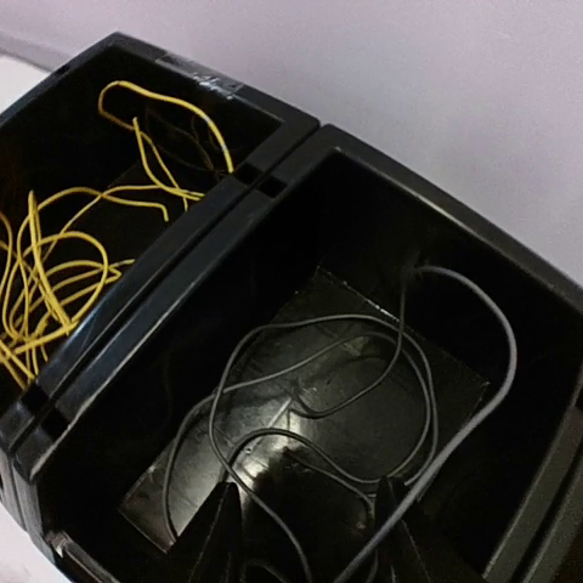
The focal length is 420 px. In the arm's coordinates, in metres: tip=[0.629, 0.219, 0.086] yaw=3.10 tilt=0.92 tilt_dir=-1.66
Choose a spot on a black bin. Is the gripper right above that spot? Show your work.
Black bin: at (332, 231)
Going straight down, the gripper lands at: (297, 494)
Gap right in the image: about 0.012 m
Gap up in the image: about 0.099 m
Image right, in the arm's axes = (cos(yaw), sin(yaw)) = (cos(3.10), sin(3.10)) = (-0.999, 0.042)
Image up, in the arm's axes = (-sin(yaw), cos(yaw)) = (-0.042, -0.999)
Move = gap right * image right + gap up * image up = 0.012 * (-0.999, 0.042) + 0.099 * (-0.042, -0.999) = (-0.016, -0.098) m
Target = tip + move = (0.629, 0.219) + (-0.016, -0.098) = (0.613, 0.121) m
Length of the move = sqrt((-0.016)^2 + (-0.098)^2) = 0.099 m
Lined up (within 0.02 m)? 0.099 >= 0.02, so no
